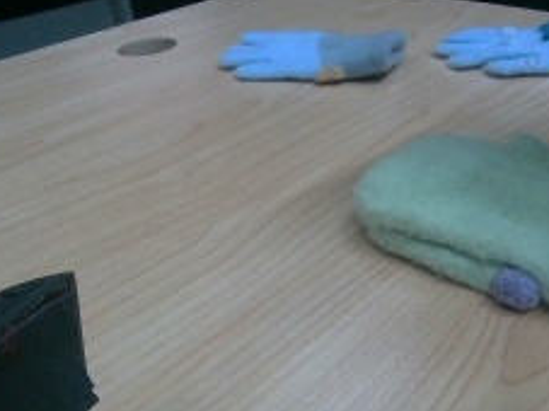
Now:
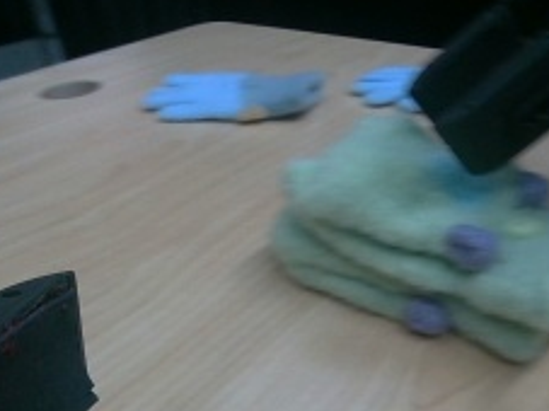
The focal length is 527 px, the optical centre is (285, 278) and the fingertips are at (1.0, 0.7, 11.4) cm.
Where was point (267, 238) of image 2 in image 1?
[348, 200]
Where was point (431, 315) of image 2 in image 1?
[522, 288]
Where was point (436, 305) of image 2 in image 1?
[528, 278]
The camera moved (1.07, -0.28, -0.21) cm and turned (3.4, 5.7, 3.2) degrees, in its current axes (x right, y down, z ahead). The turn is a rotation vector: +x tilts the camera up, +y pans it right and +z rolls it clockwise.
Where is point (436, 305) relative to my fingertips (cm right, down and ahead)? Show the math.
Same point in image 1: (528, 278)
Lens distortion: small
Corrected for the turn = (528, 278) rotated by (-3.4, -5.7, -3.2) degrees = (468, 297)
Shift in x = 468 - 436 = 32 px
Pixels from centre = 468 - 285 = 183 px
Depth = (focal length * move right - pixels from centre * move ahead) / shift = (527 * 1.07 - 183 * (-0.21)) / 32 = (563.89 - (-38.43)) / 32 = 602.32 / 32 = 18.8 cm
Right of the camera = (x - centre x) * depth / focal length = (436 - 285) * 18.8 / 527 = 5.4 cm
Down from the camera = (y - centre y) * depth / focal length = (305 - 278) * 18.8 / 527 = 1.0 cm
Offset = (right, down, depth) - fingertips = (5.4, 1.0, 18.8) - (1.0, 0.7, 11.4) = (4.4, 0.3, 7.4) cm
Would the fingertips close on that exact spot? no
